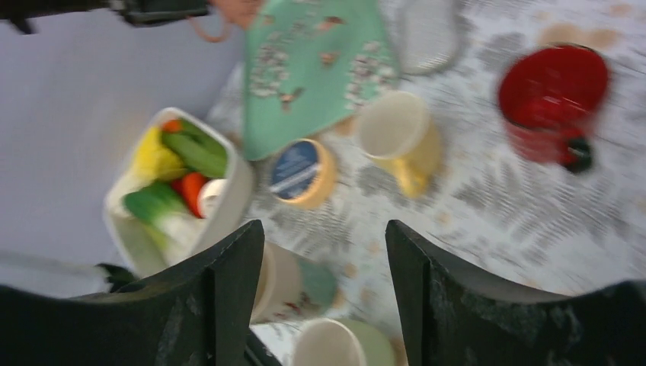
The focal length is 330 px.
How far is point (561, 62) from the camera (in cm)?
30.5
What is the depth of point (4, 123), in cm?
57.5
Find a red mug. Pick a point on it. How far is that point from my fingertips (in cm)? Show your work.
Where the fingertips would meet: at (324, 227), depth: about 14.9 cm
Red mug: at (554, 83), depth: about 33.0 cm
Ahead = object depth - fingertip depth = 33.0 - 14.9 = 18.1 cm
Right of the fingertips: about 23.2 cm
Down from the fingertips: about -12.3 cm
Total distance = sqrt(ahead^2 + right^2 + down^2) = sqrt(18.1^2 + 23.2^2 + (-12.3)^2) = 31.9 cm
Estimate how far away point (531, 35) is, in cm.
40.3
